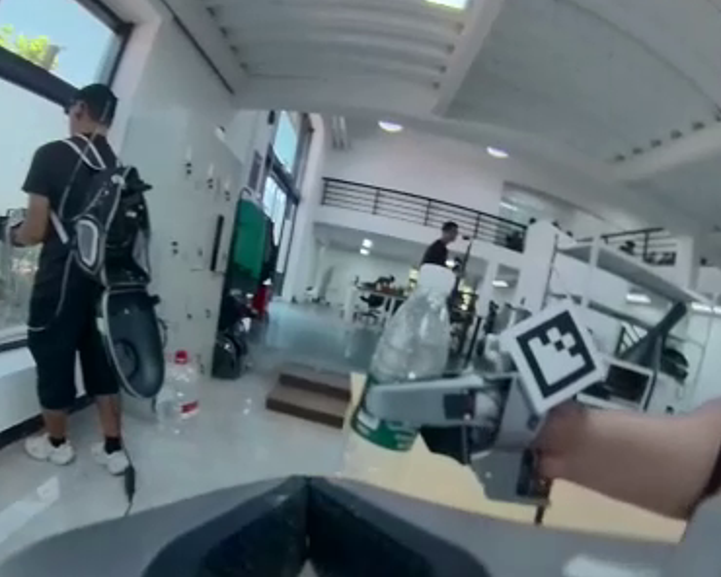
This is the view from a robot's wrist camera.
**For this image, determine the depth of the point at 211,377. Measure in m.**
2.10 m

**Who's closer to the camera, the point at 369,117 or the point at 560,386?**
The point at 560,386

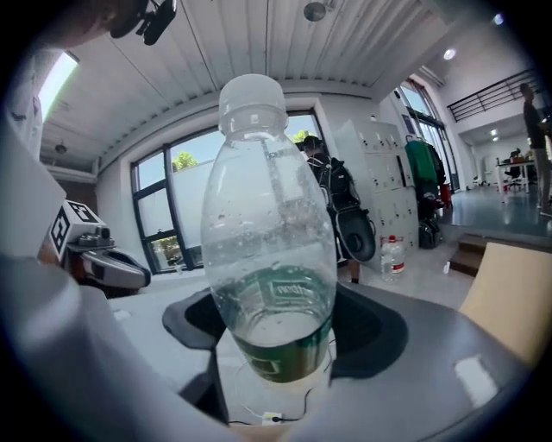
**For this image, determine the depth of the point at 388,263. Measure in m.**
1.07 m

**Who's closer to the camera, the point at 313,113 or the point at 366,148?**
The point at 366,148

